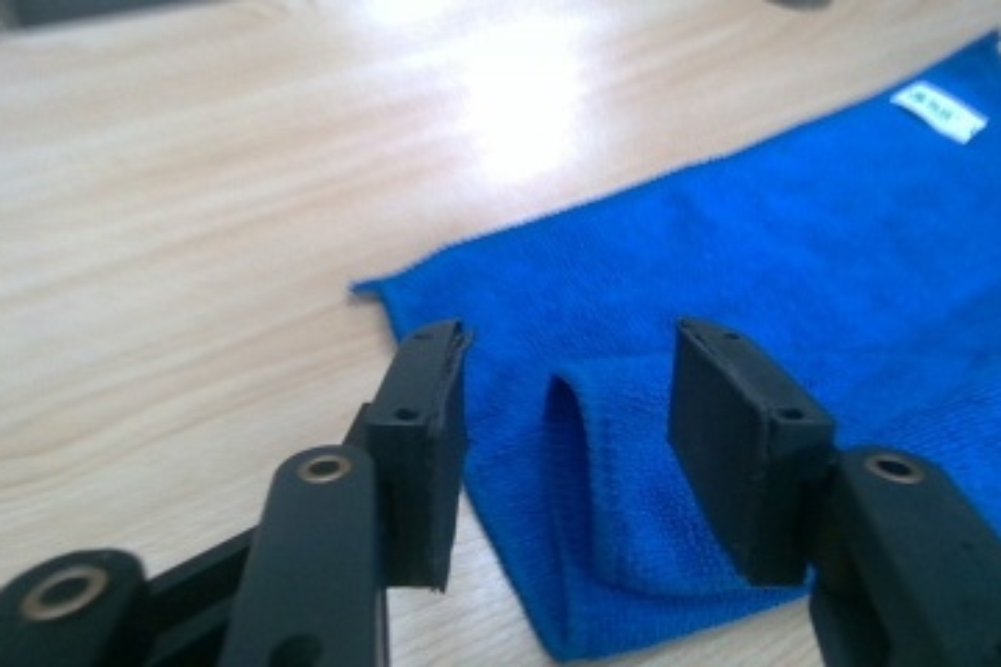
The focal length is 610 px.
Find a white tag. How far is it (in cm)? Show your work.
Pixel: (921, 98)
Endpoints: (904, 87), (974, 133)
Size in the image = sqrt((974 - 904)^2 + (133 - 87)^2) = 84 px
Physical size: about 3.5 cm
Distance = focal length * physical size / size in the image = 610 * 3.5 / 84 = 25.4 cm
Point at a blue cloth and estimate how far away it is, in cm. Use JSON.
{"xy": [880, 243], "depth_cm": 21.2}
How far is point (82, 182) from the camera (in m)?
0.20
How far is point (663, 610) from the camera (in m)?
0.14
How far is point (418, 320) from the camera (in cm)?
17.6
